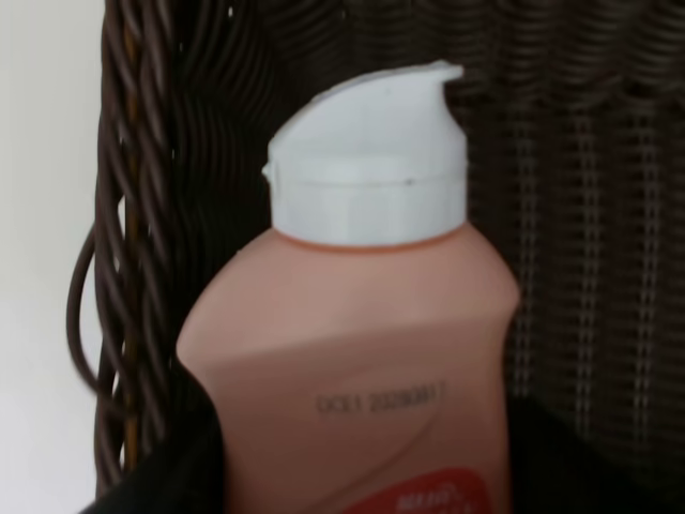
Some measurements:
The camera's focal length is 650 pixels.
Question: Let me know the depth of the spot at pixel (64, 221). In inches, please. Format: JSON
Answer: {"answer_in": 9}

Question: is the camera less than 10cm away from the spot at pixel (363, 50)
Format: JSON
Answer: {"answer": false}

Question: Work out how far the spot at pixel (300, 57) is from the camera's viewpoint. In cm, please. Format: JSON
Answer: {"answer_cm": 18}

